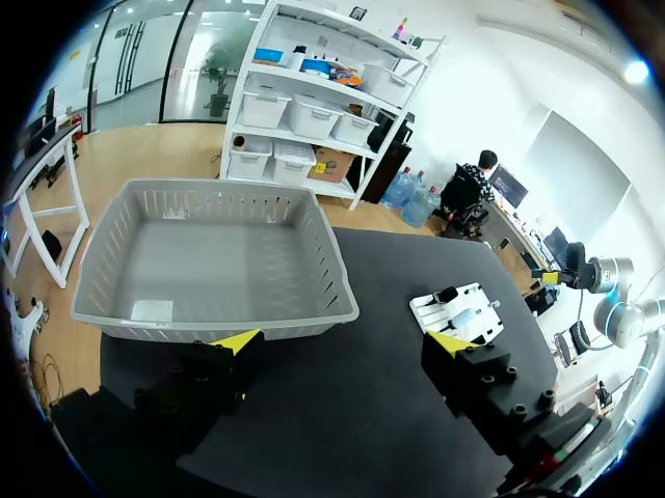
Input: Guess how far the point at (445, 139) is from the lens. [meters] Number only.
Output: 2.102
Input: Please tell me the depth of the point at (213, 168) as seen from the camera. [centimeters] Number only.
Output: 162.8
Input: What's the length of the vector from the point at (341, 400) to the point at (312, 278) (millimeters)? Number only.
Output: 184
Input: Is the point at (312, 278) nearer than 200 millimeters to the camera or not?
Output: no
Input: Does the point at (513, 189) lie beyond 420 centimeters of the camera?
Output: no
